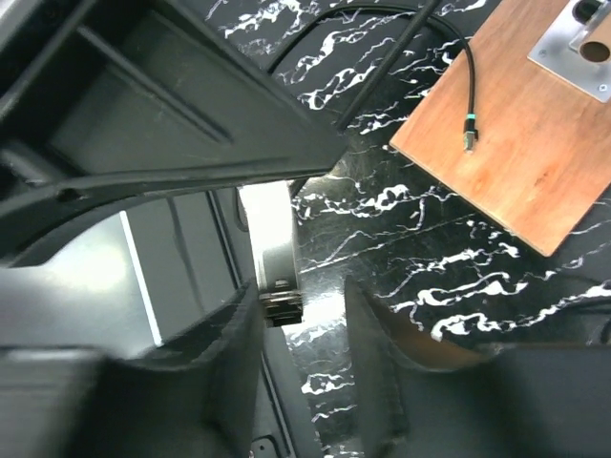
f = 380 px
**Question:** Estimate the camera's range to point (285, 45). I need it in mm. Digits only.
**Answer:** 497

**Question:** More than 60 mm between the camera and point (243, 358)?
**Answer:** yes

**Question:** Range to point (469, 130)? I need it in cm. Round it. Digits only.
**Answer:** 43

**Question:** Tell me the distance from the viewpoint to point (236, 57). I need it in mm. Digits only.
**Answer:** 109

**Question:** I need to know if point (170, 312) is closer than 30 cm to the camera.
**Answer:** no

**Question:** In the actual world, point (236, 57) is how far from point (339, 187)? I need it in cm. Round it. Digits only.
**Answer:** 37

